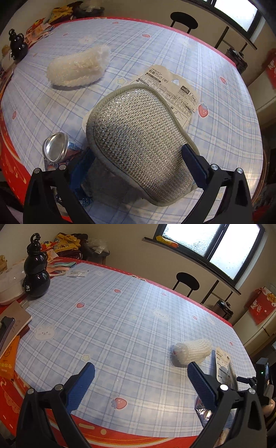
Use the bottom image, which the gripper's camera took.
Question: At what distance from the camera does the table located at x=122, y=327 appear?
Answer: It's about 319 mm away.

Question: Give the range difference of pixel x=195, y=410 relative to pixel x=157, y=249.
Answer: Looks like -764 mm.

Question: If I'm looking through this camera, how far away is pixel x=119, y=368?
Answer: Depth: 245 mm.

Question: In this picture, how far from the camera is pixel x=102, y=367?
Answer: Depth: 234 mm.

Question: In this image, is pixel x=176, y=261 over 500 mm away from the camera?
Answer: Yes.

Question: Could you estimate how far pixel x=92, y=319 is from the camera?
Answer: Around 304 mm.

